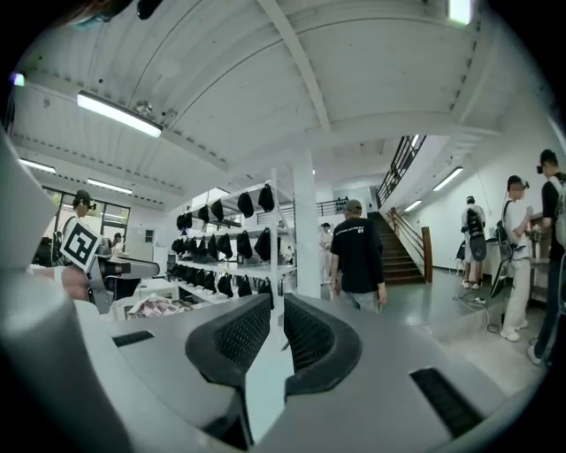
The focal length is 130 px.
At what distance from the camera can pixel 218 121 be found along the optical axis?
1406mm

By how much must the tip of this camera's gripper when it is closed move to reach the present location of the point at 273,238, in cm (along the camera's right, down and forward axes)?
(-5.6, 3.1, 100.8)

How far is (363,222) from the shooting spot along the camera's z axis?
107.1cm

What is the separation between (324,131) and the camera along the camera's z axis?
5.022 ft

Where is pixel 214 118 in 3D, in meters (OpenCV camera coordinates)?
(-0.864, -1.430, 1.338)

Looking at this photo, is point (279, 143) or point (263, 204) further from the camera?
point (279, 143)

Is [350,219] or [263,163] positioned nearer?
[350,219]

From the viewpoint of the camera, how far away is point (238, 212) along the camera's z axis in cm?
210.8

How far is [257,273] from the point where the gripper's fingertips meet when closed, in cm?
110.0

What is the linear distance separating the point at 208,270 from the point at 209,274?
106 millimetres

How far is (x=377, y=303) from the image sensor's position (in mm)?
944

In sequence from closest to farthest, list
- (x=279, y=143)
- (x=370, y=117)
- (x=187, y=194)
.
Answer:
(x=370, y=117) → (x=279, y=143) → (x=187, y=194)

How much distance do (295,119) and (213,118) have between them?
107.3cm

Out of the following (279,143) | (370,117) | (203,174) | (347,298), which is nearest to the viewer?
(347,298)

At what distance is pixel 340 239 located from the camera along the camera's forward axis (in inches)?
45.87

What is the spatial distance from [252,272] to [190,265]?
1115mm

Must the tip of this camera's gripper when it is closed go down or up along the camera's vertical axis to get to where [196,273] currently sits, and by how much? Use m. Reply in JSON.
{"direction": "down", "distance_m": 0.524}

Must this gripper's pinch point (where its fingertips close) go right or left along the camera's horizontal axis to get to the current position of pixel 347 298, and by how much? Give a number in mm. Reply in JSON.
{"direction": "right", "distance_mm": 622}

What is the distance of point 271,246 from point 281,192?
24.55 inches

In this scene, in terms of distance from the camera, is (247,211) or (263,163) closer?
(247,211)

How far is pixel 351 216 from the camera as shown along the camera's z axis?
117.9cm

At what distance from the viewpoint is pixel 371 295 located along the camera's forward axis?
95.4 cm

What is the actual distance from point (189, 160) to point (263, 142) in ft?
4.770

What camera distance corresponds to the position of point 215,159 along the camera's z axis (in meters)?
2.052

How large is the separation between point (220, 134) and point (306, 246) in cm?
196.4

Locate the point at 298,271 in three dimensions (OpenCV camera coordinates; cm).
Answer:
(18.9, 46.9, 142.5)

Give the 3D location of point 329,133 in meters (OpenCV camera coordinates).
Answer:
(0.630, -1.248, 1.483)
